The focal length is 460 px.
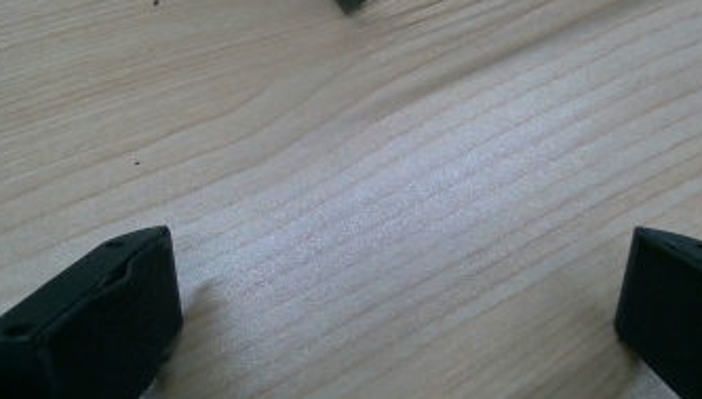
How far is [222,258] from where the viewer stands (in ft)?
0.34

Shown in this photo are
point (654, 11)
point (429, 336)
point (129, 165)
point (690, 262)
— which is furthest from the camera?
point (654, 11)

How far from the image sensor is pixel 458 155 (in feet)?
0.38

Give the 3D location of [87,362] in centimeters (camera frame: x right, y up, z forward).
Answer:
(-3.6, -2.2, 6.1)

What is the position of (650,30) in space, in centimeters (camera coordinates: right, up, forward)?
(9.0, 5.0, 13.8)

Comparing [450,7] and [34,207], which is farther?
[450,7]

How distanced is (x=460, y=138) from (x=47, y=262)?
103 millimetres

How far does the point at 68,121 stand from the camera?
0.12m

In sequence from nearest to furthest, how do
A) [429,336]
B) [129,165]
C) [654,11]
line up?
[429,336]
[129,165]
[654,11]

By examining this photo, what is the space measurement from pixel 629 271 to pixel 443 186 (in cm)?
4.4

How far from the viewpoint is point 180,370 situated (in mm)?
92

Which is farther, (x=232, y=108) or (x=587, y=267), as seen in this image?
(x=232, y=108)

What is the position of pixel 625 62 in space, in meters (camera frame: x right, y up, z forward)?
(0.079, 0.039, 0.132)

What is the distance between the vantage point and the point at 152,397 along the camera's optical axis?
8.9 centimetres

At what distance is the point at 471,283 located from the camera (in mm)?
101

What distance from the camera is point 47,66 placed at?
0.13m

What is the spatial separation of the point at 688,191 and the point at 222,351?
0.12 metres

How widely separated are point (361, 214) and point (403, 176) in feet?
0.05

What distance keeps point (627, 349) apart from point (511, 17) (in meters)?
0.10

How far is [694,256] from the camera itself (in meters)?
0.07

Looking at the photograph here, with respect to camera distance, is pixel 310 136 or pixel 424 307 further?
pixel 310 136

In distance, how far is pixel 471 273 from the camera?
0.334 feet

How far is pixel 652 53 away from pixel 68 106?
16.5 centimetres
